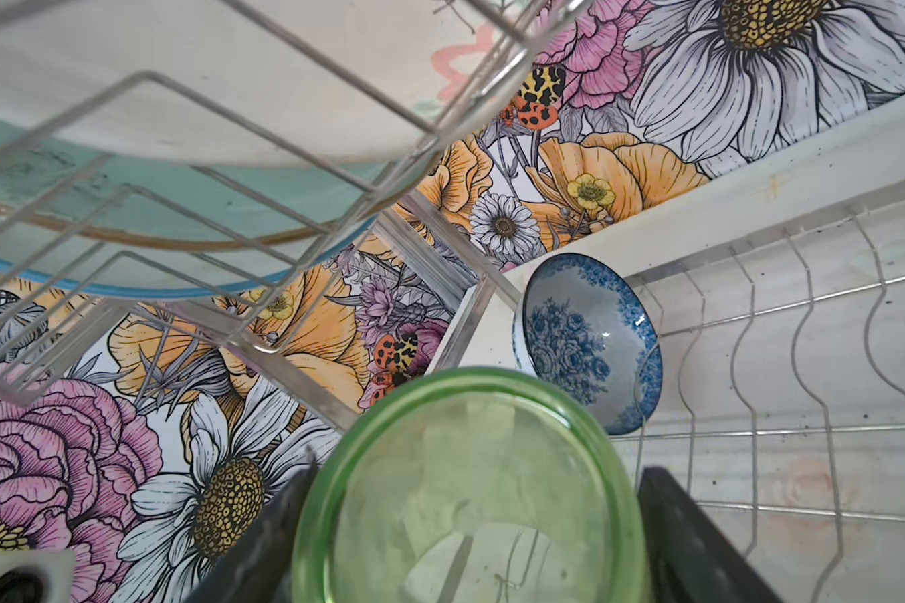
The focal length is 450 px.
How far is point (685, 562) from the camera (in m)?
0.07
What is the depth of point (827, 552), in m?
0.19
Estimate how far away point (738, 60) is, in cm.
44.5
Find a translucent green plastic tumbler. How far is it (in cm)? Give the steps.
Position in the image: (471, 529)
Edges: (313, 491), (634, 491)
Size in the image = 634 − 313 = 321 px
True size ≈ 5.7 cm
Depth = focal length × true size ÷ size in the image = 450 × 5.7 ÷ 321 = 8.0 cm
